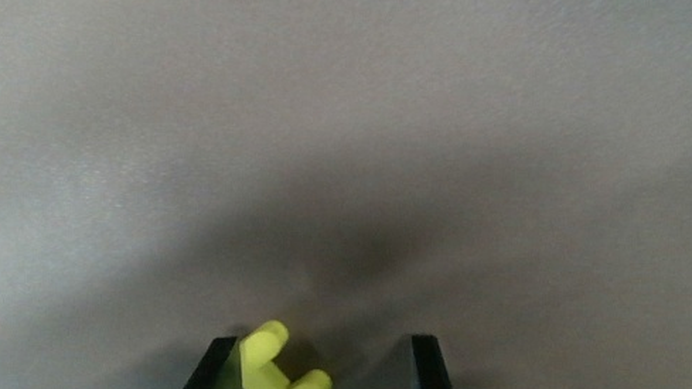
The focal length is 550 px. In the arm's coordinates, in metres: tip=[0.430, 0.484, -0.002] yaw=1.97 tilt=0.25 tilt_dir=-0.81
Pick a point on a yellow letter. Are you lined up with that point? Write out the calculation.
Yellow letter: at (273, 382)
Going straight down, the gripper lands at: (328, 353)
Offset right in the picture ≈ -0.013 m
Offset up in the picture ≈ -0.005 m
Picture right, in the arm's axes = (cos(yaw), sin(yaw)) = (cos(1.97), sin(1.97)) = (-0.389, 0.921)
Picture up, in the arm's axes = (-sin(yaw), cos(yaw)) = (-0.921, -0.389)
Move = offset right × picture right + offset up × picture up = -0.013 × (-0.389, 0.921) + (-0.005) × (-0.921, -0.389) = (0.010, -0.010) m
Goal = tip + move = (0.430, 0.484) + (0.010, -0.010) = (0.440, 0.474) m
Distance to move = √(0.010² + (-0.010)²) = 0.014 m
Lined up (within 0.02 m)? 0.014 < 0.02, so yes
